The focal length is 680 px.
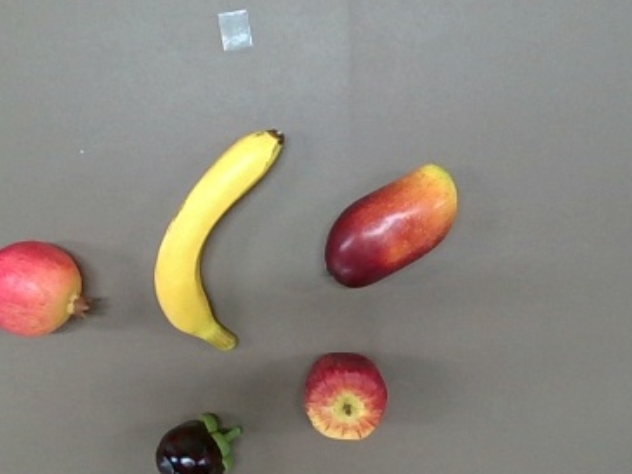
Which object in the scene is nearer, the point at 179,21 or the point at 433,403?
the point at 179,21

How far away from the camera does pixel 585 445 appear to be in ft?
2.002

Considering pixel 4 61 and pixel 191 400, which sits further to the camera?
pixel 191 400

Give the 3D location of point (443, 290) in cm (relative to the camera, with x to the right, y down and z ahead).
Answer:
(10.9, 4.7, 58.5)

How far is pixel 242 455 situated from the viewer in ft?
1.981

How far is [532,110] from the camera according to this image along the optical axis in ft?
1.850

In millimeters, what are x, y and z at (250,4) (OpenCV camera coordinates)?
(-53, -186, 544)

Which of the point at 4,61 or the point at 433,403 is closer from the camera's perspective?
the point at 4,61

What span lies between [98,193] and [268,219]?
0.479 feet

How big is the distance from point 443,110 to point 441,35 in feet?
0.194

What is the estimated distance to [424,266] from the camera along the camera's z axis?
1.908 ft

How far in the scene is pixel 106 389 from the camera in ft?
1.939

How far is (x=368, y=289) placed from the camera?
0.584 meters

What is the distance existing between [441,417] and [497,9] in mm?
349

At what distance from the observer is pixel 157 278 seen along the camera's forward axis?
553 millimetres

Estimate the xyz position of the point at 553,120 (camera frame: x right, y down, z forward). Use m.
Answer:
(0.194, -0.095, 0.565)

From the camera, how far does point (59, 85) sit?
0.549 meters

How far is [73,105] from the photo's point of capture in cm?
55.2

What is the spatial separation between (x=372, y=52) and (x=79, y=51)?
23.9cm

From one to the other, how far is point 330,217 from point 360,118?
8.5 centimetres

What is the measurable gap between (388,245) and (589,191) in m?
0.188
